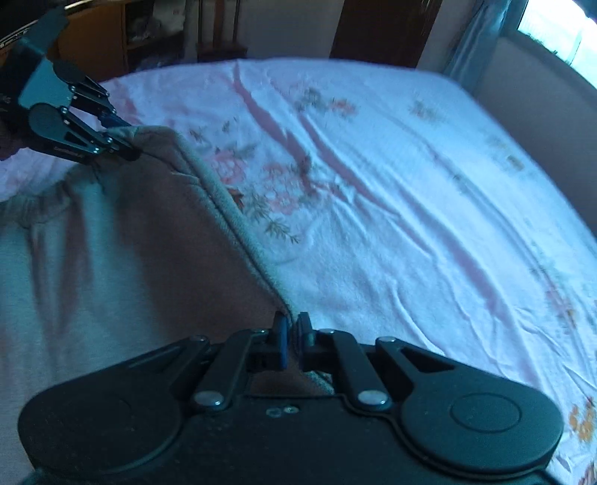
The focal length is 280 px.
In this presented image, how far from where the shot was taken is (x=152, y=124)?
1.102 ft

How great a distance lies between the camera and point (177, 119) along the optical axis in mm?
349

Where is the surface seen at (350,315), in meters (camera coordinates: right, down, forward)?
(0.049, 0.052, 0.227)

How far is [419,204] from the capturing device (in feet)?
1.06

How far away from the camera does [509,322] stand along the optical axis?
241 millimetres

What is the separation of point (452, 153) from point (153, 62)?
1.72 meters

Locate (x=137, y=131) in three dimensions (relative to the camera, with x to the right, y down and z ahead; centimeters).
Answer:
(-16.0, -12.6, 23.4)

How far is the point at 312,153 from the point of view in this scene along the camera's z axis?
34.7 cm

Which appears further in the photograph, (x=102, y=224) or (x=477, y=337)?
(x=477, y=337)

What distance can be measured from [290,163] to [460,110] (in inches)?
26.97

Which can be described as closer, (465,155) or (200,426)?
(200,426)

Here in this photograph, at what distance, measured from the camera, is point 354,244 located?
27.2 centimetres

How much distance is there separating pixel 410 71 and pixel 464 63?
1.817 feet

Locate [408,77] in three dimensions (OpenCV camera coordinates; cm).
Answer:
(35.2, -54.0, 66.5)

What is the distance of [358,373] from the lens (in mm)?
68

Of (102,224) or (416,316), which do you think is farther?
(416,316)

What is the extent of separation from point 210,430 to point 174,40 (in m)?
1.97

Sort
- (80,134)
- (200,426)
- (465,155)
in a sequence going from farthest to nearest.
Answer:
1. (465,155)
2. (80,134)
3. (200,426)

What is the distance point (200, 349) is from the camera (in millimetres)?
81

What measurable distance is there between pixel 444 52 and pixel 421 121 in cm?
116.2

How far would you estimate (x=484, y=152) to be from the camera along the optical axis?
504mm

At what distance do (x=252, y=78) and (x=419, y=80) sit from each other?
0.56 m

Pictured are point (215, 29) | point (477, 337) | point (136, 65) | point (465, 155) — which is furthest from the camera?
point (215, 29)
